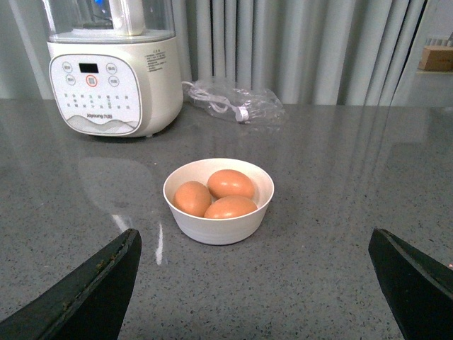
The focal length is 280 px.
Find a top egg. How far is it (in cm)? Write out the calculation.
Position in the image: (227, 182)
Endpoints: (207, 184), (253, 184)
Span in the image = 253 - 207 = 46 px
Physical span ≈ 5.4 cm
Depth = focal length * physical span / span in the image = 280 * 5.4 / 46 = 32.9 cm
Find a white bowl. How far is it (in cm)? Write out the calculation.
Position in the image: (205, 230)
Endpoints: (166, 201), (269, 201)
Span in the image = 269 - 166 = 103 px
Physical span ≈ 11.0 cm
Depth = focal length * physical span / span in the image = 280 * 11.0 / 103 = 29.9 cm
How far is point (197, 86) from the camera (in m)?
0.687
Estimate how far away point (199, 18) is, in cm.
62.5
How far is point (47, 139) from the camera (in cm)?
53.1
